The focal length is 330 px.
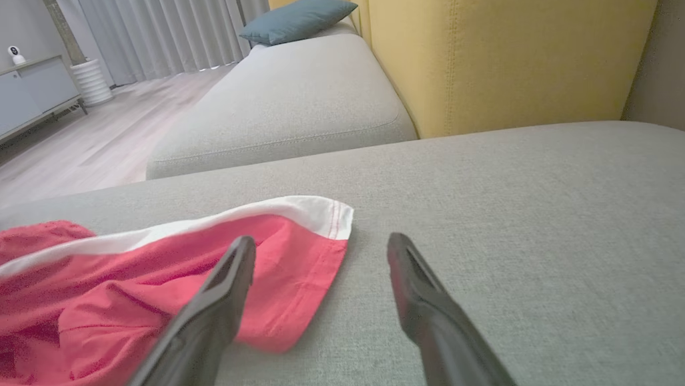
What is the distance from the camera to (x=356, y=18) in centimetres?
186.2

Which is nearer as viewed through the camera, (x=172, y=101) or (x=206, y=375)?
(x=206, y=375)

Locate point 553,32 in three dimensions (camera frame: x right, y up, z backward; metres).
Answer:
(0.288, 0.219, -0.480)

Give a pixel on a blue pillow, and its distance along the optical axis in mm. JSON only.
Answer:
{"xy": [297, 18], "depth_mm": 1590}

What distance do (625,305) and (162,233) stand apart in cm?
31.1

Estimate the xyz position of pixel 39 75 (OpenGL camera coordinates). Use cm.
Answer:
(-226.2, 89.0, -228.0)

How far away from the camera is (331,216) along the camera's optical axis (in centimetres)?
26.7

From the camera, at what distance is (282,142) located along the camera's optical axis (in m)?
0.62

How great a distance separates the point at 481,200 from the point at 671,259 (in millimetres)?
131

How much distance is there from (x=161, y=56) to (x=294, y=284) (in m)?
4.18

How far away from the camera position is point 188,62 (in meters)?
3.60

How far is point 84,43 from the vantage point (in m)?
3.24

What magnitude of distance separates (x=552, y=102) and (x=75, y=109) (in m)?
3.73

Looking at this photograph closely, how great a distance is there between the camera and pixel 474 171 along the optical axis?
0.35m

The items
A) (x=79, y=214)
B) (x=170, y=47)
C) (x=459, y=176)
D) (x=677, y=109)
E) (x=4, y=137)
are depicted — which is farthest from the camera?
(x=170, y=47)

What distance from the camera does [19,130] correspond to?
2.07 meters

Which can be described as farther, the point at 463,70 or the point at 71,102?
the point at 71,102

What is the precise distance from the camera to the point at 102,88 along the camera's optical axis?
2.99m
